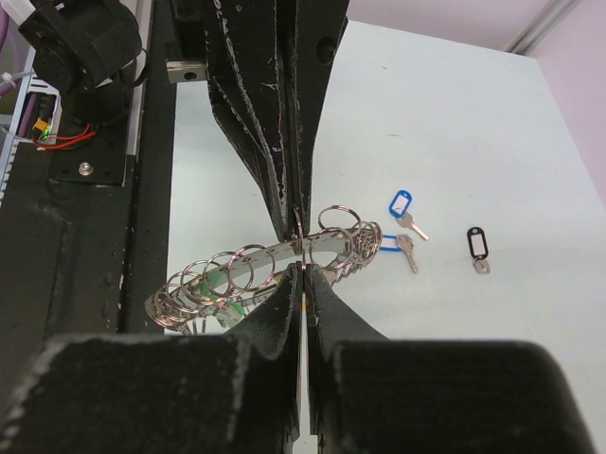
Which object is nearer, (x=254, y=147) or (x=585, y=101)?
(x=254, y=147)

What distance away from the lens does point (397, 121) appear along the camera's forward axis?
22.47 inches

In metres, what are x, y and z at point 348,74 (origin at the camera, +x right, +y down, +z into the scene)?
(0.066, -0.245, 0.584)

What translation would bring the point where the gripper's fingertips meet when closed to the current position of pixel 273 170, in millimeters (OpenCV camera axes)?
(-13, -41, 6)

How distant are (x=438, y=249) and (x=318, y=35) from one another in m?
0.412

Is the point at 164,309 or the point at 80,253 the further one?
the point at 80,253

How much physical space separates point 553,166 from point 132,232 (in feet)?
2.187

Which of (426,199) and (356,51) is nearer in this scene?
(426,199)

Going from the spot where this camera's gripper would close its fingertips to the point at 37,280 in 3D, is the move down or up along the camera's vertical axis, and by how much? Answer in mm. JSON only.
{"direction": "down", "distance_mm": 32}

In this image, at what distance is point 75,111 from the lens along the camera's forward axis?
397 mm

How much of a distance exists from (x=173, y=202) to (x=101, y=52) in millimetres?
162

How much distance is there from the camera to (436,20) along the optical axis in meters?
0.717

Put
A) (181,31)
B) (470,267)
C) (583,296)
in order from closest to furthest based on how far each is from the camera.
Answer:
(181,31) → (470,267) → (583,296)

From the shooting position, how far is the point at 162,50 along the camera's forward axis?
20.48 inches

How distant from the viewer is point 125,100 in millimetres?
432

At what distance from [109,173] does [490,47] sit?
0.793m

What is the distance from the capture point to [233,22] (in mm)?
123

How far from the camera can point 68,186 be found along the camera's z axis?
1.280ft

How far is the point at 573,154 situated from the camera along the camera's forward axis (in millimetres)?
662

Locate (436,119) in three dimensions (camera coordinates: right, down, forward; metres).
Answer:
(0.210, -0.178, 0.598)

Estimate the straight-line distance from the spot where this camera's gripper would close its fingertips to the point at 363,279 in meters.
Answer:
0.306

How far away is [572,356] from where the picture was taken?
0.485 metres

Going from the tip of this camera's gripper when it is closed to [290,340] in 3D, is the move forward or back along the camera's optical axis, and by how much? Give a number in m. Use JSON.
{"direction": "back", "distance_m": 0.072}

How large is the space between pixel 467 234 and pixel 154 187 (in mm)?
415

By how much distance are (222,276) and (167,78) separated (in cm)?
41.4

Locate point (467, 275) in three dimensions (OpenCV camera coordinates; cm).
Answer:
(21.2, 6.2, 49.0)

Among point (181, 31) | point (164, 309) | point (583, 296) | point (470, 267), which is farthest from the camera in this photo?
point (583, 296)
